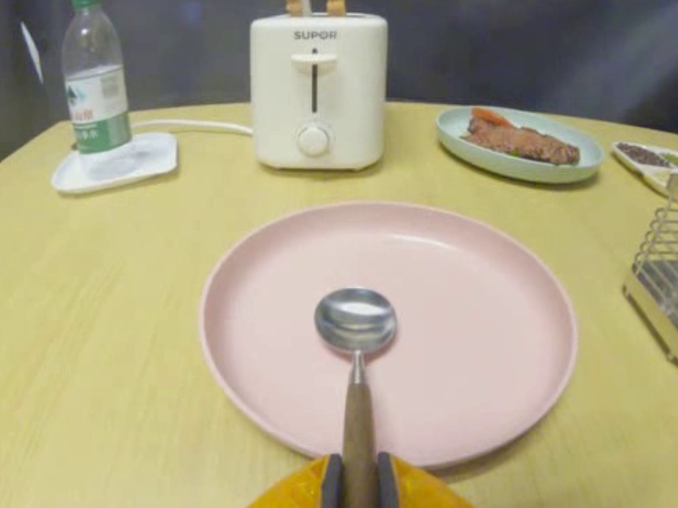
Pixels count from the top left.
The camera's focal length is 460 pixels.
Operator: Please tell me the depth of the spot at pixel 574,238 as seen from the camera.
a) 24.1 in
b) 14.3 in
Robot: b
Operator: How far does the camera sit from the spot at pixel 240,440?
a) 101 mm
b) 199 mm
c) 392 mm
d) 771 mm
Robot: b
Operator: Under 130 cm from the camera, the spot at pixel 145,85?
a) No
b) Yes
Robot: b
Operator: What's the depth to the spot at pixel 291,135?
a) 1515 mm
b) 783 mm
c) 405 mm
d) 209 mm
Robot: c
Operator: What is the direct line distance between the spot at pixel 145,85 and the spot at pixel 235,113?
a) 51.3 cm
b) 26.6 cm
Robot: b
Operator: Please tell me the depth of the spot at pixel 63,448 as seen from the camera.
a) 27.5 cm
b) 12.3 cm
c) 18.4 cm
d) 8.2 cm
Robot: c
